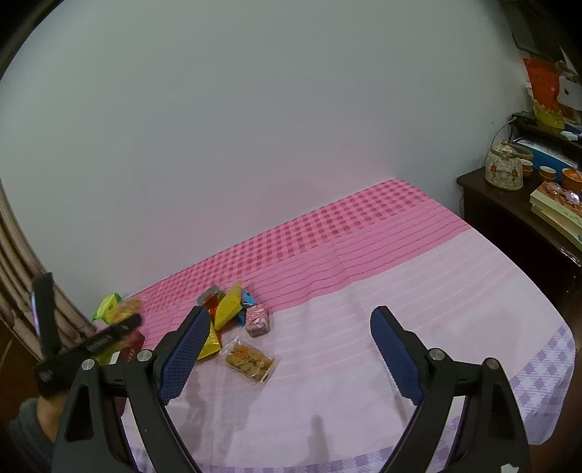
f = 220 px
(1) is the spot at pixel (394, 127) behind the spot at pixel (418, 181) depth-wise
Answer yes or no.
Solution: No.
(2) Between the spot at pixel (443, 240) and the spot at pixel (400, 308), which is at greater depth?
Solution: The spot at pixel (443, 240).
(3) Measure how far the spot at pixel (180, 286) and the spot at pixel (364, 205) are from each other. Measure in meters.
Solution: About 0.541 metres.
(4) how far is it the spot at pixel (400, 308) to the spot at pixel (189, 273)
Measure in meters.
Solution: About 0.572 metres.
